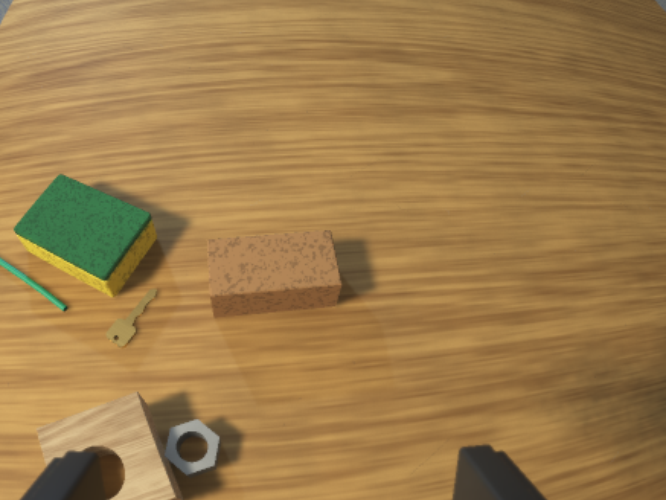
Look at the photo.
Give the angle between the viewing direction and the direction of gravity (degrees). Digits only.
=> 33
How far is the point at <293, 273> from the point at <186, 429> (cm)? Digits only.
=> 12.6
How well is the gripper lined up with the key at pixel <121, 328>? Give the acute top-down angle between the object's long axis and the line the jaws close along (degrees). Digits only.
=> 57
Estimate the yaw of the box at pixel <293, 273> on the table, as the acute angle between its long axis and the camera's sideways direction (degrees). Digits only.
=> 10
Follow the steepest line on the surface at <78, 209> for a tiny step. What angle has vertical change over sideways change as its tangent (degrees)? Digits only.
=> 0
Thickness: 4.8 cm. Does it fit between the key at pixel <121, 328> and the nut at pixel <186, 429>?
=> Yes.
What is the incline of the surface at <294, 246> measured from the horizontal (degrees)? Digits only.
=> 0
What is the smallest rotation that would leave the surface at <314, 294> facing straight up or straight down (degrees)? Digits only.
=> 89
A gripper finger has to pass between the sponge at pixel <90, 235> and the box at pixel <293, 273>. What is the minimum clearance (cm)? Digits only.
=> 5.0
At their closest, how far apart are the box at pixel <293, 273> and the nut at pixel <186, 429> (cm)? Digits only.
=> 7.9
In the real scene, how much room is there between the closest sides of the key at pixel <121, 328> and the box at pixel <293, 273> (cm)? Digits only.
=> 4.1
